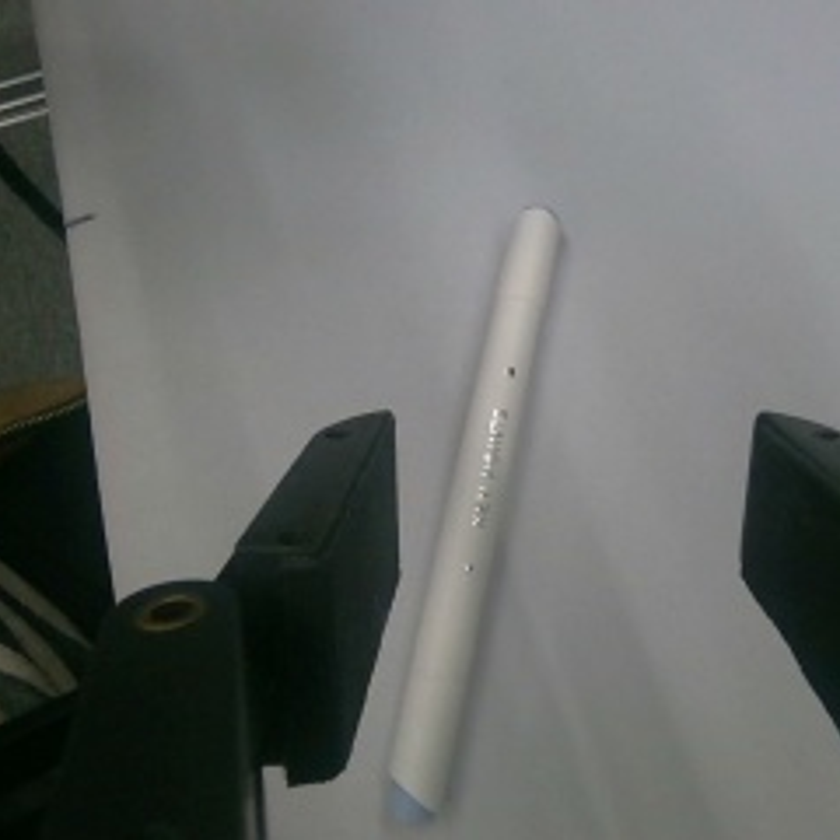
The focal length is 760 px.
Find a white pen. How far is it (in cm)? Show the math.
Pixel: (484, 509)
Endpoints: (447, 509), (501, 520)
Span in pixels = sqrt((501 - 447)**2 + (520 - 509)**2) = 55 px
Physical span ~ 1.3 cm
Distance = focal length * physical span / span in pixels = 760 * 1.3 / 55 = 18.0 cm
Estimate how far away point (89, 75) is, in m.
0.24
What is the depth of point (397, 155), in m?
0.22
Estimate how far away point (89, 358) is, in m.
0.20
